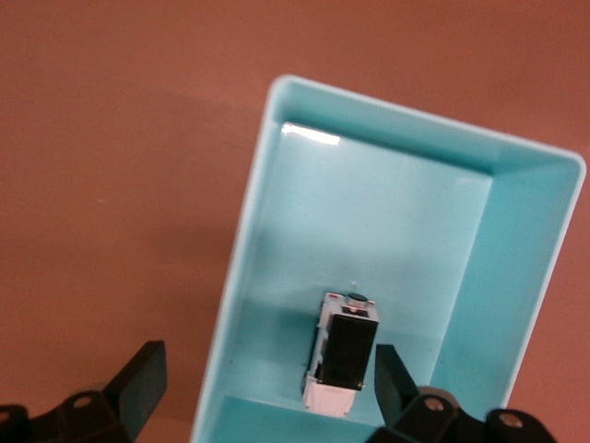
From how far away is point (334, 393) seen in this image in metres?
0.335

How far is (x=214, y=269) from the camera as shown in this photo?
1.200 feet

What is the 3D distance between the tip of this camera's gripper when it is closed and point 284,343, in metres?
0.224

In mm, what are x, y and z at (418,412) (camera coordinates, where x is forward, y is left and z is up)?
(101, -35, -54)

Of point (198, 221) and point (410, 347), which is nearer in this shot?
point (198, 221)

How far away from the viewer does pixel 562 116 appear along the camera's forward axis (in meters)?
0.360

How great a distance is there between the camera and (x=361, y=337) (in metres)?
0.318

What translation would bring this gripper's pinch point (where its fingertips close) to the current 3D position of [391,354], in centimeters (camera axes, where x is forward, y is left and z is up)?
(-2.9, -4.7, 1.0)

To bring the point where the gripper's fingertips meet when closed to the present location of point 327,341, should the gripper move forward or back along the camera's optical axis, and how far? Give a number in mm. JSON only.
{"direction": "forward", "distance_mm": 156}

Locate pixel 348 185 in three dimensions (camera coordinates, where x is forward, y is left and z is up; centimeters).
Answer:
(36.0, -5.2, 3.8)

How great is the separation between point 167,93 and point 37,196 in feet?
0.542

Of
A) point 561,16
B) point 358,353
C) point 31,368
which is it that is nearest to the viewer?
point 358,353

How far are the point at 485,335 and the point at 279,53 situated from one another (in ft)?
1.073

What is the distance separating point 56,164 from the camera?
0.348m

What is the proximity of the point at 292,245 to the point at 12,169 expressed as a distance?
11.26 inches

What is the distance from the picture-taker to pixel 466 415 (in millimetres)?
106

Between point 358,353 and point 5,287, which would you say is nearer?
point 358,353

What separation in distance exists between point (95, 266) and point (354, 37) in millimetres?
345

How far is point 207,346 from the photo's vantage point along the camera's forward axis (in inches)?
14.76

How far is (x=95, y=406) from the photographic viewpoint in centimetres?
10.5

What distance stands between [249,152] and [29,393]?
1.132ft

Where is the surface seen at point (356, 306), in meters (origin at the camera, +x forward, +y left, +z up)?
(0.337, -0.056, -0.079)

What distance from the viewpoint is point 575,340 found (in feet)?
1.278

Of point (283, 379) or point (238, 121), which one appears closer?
point (238, 121)

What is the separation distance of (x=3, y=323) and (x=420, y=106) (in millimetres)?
480

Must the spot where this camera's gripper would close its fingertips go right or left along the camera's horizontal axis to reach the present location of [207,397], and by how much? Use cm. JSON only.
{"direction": "left", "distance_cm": 5.9}

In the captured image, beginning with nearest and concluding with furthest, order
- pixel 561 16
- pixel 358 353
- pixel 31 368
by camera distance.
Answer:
pixel 358 353 → pixel 561 16 → pixel 31 368
